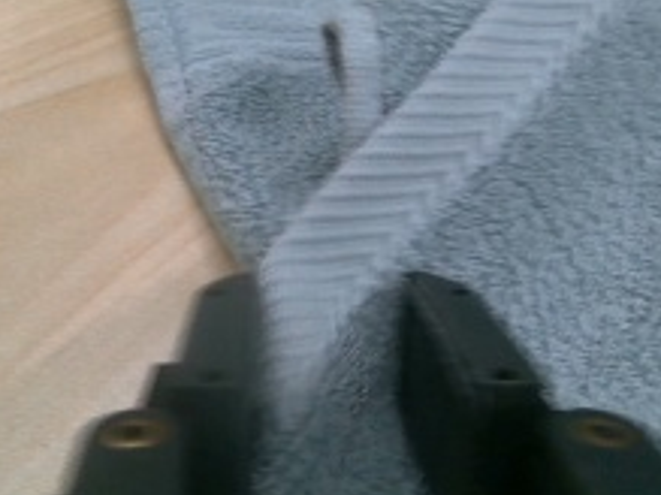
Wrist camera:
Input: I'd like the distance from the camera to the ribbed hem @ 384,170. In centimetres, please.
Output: 10.7 centimetres
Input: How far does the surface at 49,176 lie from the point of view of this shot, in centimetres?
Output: 12.5 centimetres
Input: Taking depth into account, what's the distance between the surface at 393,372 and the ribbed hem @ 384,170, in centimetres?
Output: 3.2 centimetres
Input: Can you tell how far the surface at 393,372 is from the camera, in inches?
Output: 3.9 inches
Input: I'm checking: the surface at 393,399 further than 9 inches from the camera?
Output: no
